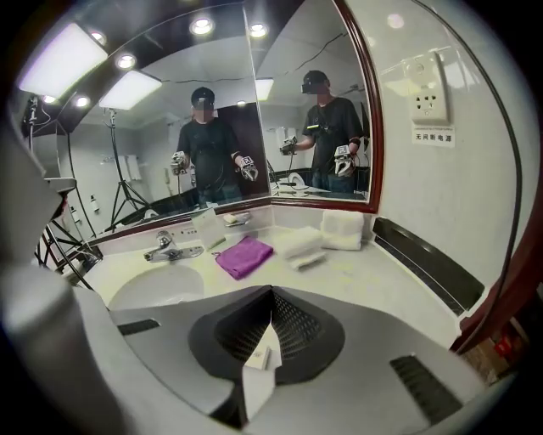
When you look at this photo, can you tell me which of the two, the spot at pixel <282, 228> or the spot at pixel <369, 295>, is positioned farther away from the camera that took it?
spot at pixel <282, 228>
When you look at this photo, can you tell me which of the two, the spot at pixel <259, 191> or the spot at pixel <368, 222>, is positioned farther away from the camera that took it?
spot at pixel <259, 191>
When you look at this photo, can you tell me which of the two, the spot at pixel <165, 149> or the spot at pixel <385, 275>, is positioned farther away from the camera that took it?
spot at pixel <165, 149>
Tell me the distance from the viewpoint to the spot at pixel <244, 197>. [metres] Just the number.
0.506
